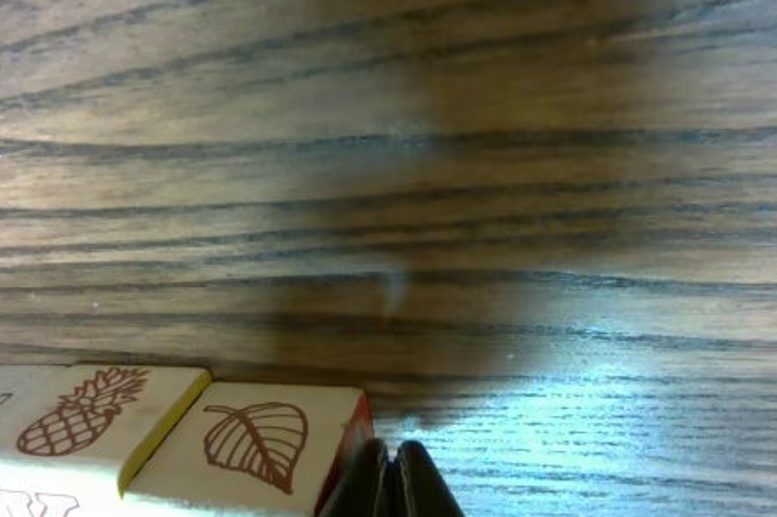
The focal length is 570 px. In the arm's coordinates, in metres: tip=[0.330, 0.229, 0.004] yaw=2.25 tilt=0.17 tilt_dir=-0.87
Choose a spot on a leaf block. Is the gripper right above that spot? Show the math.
Leaf block: at (258, 449)
Going straight down, the gripper lands at: (398, 426)
Gap right in the picture ≈ -0.019 m
Gap up in the picture ≈ 0.008 m (as if seen from straight overhead; perspective puts the point's pixel below the landing spot)
Picture right, in the arm's axes = (cos(yaw), sin(yaw)) = (cos(2.25), sin(2.25)) = (-0.628, 0.778)
Picture up, in the arm's axes = (-sin(yaw), cos(yaw)) = (-0.778, -0.628)
Move = gap right * picture right + gap up * picture up = -0.019 * (-0.628, 0.778) + 0.008 * (-0.778, -0.628) = (0.006, -0.020) m
Target = tip + move = (0.330, 0.229) + (0.006, -0.020) = (0.336, 0.209) m
Length of the move = sqrt(0.006^2 + (-0.020)^2) = 0.021 m
Lined up (within 0.02 m)? 0.021 >= 0.02, so no
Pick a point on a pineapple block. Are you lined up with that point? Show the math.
Pineapple block: at (72, 415)
Going straight down, the gripper lands at: (398, 426)
Gap right in the picture ≈ -0.053 m
Gap up in the picture ≈ 0.007 m
Picture right, in the arm's axes = (cos(yaw), sin(yaw)) = (cos(2.25), sin(2.25)) = (-0.628, 0.778)
Picture up, in the arm's axes = (-sin(yaw), cos(yaw)) = (-0.778, -0.628)
Move = gap right * picture right + gap up * picture up = -0.053 * (-0.628, 0.778) + 0.007 * (-0.778, -0.628) = (0.028, -0.046) m
Target = tip + move = (0.330, 0.229) + (0.028, -0.046) = (0.358, 0.183) m
Length of the move = sqrt(0.028^2 + (-0.046)^2) = 0.054 m
Lined up (within 0.02 m)? 0.054 >= 0.02, so no
